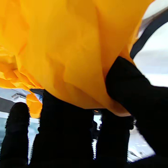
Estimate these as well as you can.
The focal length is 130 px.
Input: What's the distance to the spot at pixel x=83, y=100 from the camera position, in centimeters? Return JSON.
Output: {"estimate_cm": 8.4}
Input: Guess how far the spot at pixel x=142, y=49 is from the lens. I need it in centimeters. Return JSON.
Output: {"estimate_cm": 28.9}
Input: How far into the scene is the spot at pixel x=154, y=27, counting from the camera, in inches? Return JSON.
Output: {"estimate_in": 8.8}
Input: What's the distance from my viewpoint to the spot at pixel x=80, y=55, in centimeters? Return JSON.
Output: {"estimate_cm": 7.8}
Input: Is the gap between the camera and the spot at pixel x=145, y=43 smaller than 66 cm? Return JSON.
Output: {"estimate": true}
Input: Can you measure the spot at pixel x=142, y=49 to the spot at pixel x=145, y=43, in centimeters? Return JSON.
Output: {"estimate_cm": 2.4}
